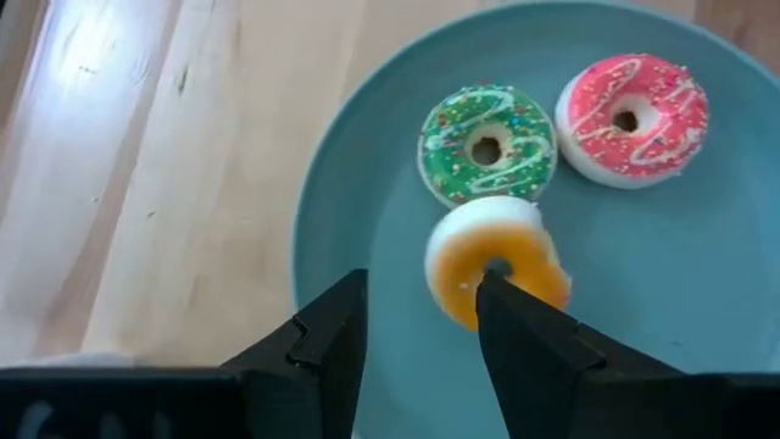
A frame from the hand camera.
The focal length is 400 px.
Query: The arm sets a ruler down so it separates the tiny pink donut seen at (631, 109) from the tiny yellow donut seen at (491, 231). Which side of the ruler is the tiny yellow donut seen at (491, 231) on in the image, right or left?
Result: left
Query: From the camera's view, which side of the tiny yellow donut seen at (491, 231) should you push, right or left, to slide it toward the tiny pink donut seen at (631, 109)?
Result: left
